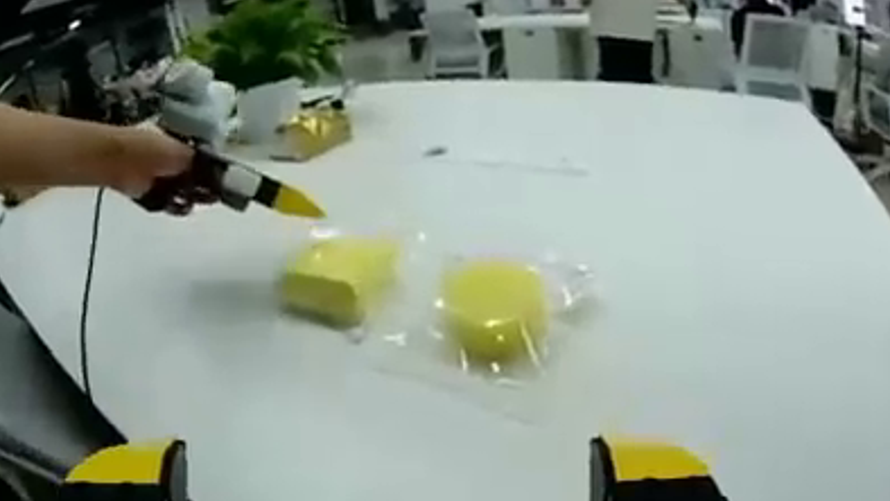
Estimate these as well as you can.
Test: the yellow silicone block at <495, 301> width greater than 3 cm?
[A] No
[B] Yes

[B] Yes

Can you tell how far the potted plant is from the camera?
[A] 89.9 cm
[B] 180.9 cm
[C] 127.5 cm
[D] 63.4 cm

[A] 89.9 cm

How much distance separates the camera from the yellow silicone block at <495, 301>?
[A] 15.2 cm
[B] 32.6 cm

[B] 32.6 cm

